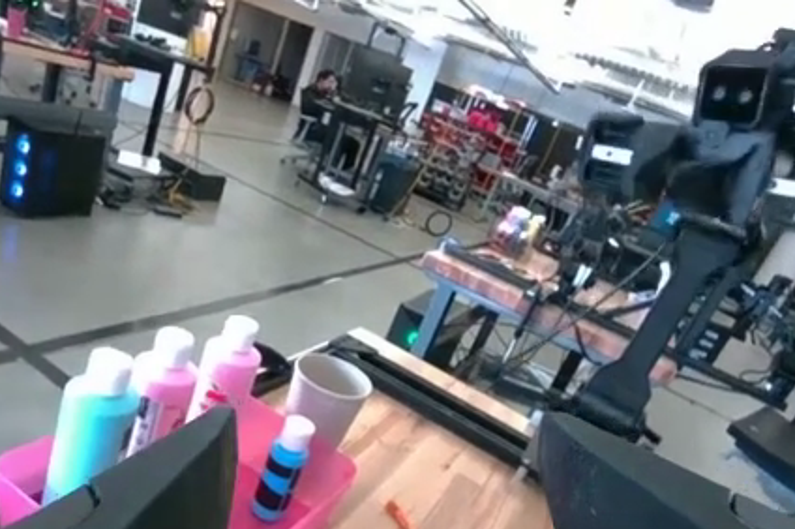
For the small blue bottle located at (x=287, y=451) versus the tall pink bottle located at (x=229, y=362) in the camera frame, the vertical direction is down.
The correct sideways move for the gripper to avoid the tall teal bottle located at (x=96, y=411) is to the right.
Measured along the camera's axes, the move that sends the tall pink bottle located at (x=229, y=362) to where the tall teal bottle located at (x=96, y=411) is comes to 0.07 m to the left, 0.03 m down and 0.12 m back.
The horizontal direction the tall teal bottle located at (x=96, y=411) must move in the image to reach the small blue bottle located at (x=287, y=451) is right.
